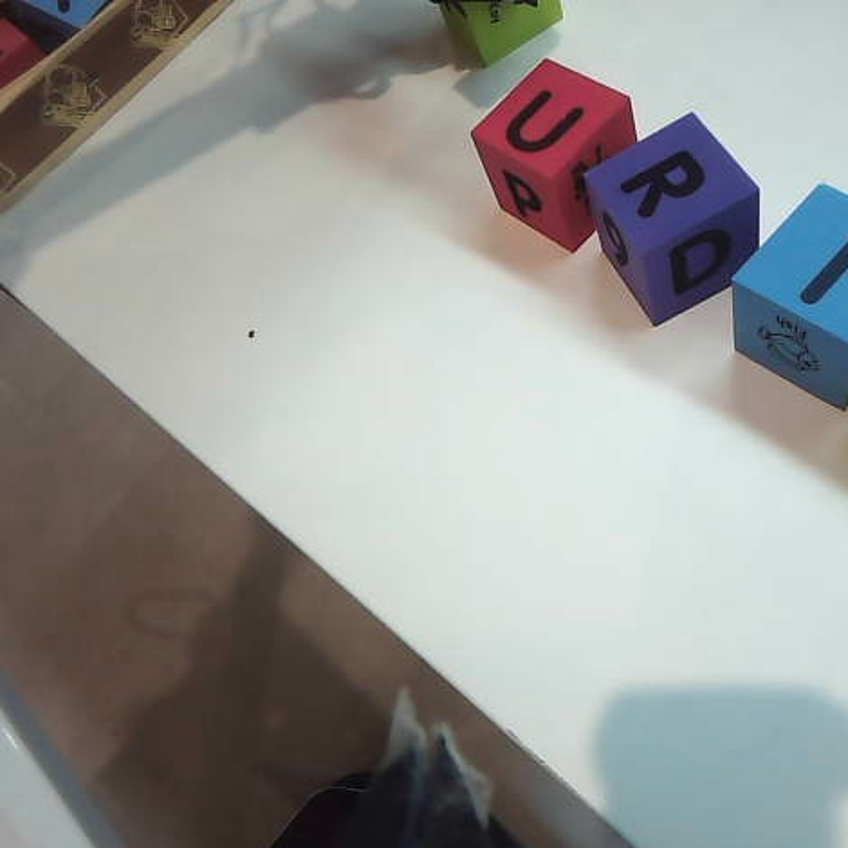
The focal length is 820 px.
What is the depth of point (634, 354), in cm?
35.0
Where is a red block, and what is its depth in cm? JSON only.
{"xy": [560, 121], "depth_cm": 35.0}
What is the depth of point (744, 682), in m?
0.28
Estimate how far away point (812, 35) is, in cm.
39.9
